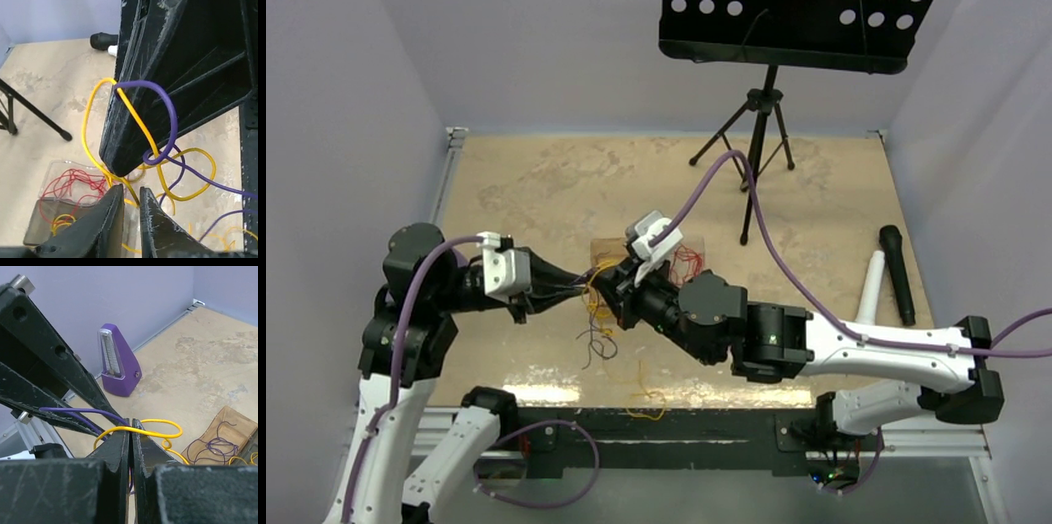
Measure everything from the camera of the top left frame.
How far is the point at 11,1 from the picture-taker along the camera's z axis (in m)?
0.907

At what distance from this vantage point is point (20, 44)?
3.220 feet

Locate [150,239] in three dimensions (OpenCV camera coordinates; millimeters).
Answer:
(6, 32, 80)

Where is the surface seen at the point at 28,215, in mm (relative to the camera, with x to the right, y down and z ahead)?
(-198, 170, 562)

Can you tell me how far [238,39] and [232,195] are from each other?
1.377 ft

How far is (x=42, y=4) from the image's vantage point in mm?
890

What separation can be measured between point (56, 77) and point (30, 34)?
26.6cm

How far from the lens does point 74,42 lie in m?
0.916

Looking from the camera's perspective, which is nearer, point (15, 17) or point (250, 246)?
point (250, 246)

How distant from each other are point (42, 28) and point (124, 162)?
36.66 inches

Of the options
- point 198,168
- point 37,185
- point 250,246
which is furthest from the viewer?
point 37,185

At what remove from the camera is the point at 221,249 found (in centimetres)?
43.6

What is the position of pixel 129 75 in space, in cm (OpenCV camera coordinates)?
(0.0, -2.3, 12.4)

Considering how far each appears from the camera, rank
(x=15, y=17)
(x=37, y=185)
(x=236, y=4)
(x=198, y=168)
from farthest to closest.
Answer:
(x=15, y=17)
(x=37, y=185)
(x=198, y=168)
(x=236, y=4)

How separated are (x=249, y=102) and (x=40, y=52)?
651 mm

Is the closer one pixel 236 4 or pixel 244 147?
pixel 236 4

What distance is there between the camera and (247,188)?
48.6 centimetres

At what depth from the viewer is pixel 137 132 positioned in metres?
0.129

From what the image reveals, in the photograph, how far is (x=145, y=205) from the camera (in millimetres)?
112

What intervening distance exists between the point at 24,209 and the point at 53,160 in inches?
4.68

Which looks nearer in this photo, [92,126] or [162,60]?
[162,60]

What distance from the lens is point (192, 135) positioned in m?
0.589

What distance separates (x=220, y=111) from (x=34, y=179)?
1.799 feet
